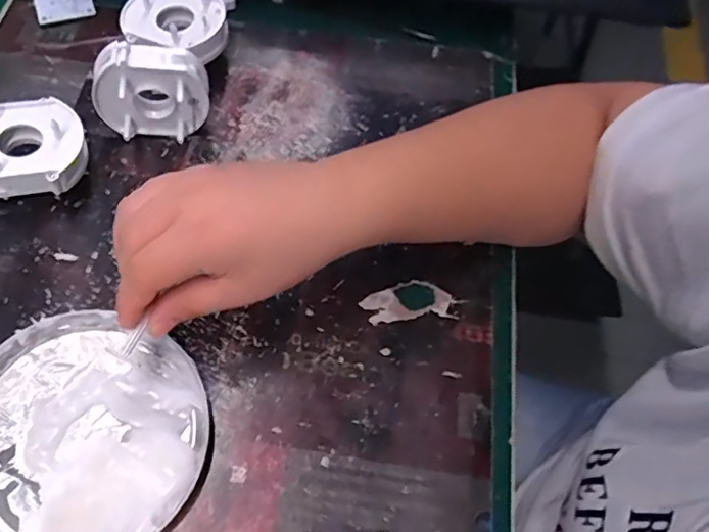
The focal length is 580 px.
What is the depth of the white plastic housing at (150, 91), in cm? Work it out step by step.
Edges: (91, 91), (209, 91)
Physical size: about 7.5 cm
Apparent size = 209 - 91 = 118 px
Distance = focal length * physical size / apparent size = 580 * 7.5 / 118 = 36.9 cm
